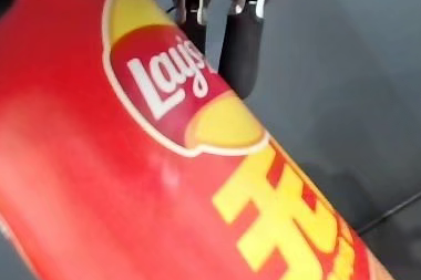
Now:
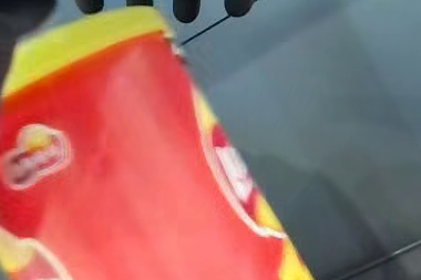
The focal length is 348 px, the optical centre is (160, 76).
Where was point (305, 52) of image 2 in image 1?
[284, 15]
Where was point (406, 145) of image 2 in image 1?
[391, 101]
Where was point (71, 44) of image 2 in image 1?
moved
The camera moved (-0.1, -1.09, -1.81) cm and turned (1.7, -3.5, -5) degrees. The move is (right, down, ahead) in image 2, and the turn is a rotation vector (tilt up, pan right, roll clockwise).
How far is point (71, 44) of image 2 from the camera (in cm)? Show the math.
Match in image 1: it moved, so can't triangulate
Estimated depth ≈ 8.8 cm
